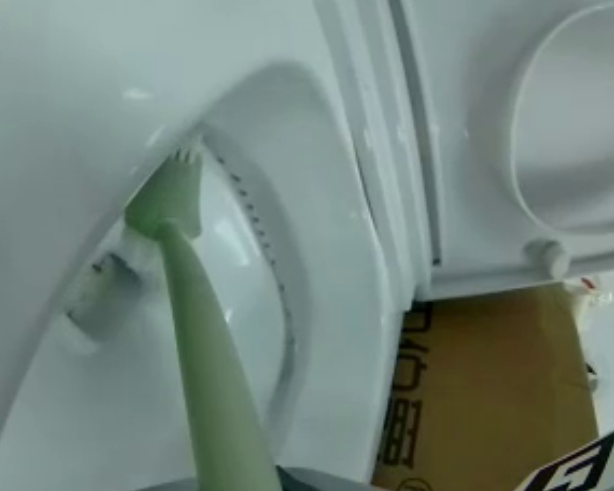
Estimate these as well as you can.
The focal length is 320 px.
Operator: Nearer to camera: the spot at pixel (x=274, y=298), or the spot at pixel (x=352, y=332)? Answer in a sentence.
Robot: It looks like the spot at pixel (x=352, y=332) is nearer.
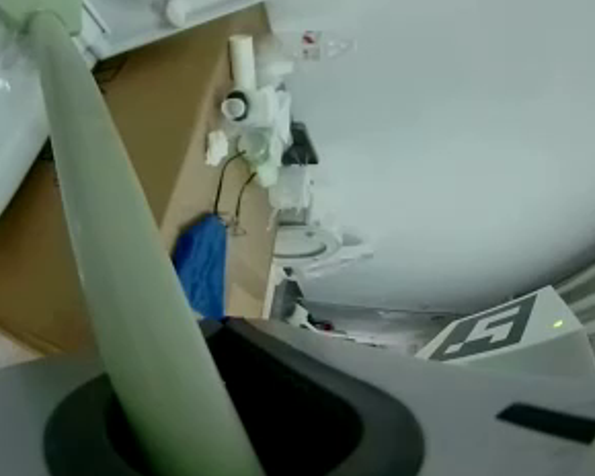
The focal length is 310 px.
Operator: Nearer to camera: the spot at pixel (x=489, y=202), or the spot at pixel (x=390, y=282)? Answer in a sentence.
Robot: It looks like the spot at pixel (x=489, y=202) is nearer.
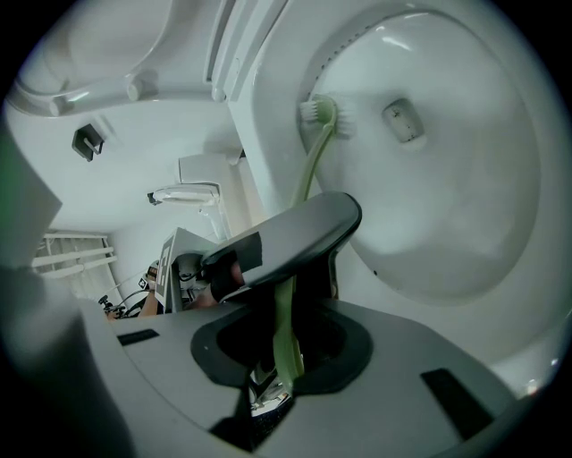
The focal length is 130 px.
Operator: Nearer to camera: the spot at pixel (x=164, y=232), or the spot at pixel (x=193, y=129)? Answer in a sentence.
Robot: It looks like the spot at pixel (x=193, y=129) is nearer.
